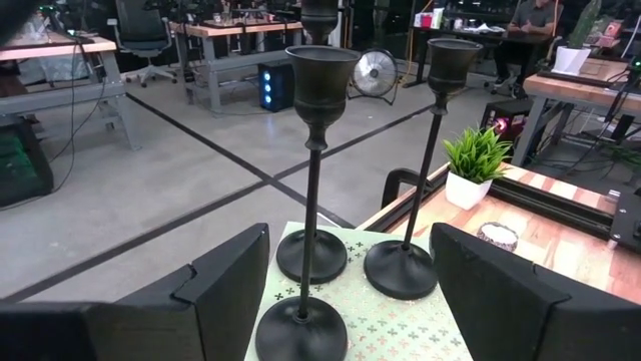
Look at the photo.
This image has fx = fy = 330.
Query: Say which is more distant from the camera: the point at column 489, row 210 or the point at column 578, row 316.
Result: the point at column 489, row 210
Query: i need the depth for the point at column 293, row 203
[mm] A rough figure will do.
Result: about 2107 mm
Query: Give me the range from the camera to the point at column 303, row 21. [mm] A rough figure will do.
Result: about 214 mm
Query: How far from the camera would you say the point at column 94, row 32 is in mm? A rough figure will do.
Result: about 2339 mm
